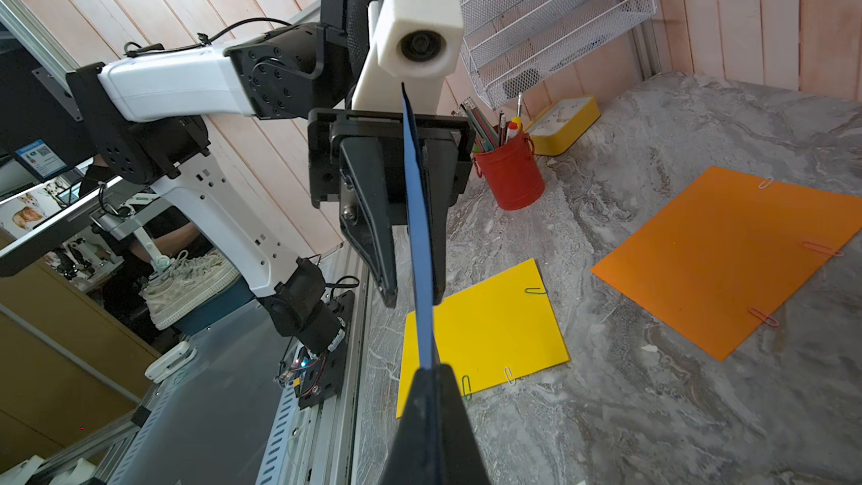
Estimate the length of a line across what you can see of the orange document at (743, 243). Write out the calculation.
Physical size ~ 16.2 cm
Opposite edges: (689, 185), (791, 294)
Apparent size = sqrt((791 - 689)**2 + (294 - 185)**2) = 149 px
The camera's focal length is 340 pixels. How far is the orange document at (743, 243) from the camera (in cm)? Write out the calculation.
Depth = focal length * physical size / apparent size = 340 * 16.2 / 149 = 37.0 cm
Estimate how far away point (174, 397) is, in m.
0.707
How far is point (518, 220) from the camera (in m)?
0.575
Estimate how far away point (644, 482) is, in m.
0.256
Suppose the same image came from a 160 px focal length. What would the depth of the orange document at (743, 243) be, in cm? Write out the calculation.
Depth = focal length * physical size / apparent size = 160 * 16.2 / 149 = 17.4 cm
